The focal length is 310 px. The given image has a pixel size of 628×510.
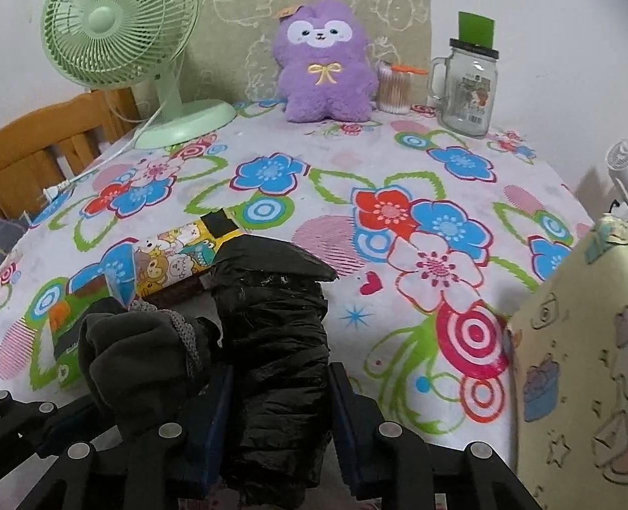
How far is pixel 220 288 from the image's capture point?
0.12 meters

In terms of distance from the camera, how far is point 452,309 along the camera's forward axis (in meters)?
0.18

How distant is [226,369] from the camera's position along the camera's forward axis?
10.2 cm

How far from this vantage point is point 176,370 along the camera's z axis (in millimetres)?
101

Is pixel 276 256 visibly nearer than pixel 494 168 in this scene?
Yes

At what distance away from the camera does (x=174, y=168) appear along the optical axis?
32.9 centimetres

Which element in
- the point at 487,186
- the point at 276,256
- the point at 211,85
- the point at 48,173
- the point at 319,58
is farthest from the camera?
the point at 48,173

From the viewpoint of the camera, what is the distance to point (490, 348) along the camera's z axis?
155 millimetres

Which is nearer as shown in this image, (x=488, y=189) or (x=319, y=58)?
(x=488, y=189)

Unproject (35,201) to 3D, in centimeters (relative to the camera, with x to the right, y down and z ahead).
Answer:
(-79.7, -19.5, 61.4)

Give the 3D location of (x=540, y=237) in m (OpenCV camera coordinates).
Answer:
(0.211, -0.024, 0.229)

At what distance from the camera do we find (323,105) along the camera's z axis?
0.39 metres

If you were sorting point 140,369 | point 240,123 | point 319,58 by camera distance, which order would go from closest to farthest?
point 140,369 < point 319,58 < point 240,123

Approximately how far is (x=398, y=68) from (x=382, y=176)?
0.22 meters

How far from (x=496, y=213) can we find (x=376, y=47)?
0.37 meters

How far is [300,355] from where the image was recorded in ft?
0.35

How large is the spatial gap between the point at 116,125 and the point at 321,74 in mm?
426

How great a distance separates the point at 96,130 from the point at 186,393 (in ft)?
2.28

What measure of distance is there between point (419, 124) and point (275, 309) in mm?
398

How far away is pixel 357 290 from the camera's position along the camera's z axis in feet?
0.62

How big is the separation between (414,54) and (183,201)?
1.507ft

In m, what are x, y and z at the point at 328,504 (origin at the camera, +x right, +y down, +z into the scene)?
(0.010, 0.107, 0.101)

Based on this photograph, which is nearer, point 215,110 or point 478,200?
point 478,200
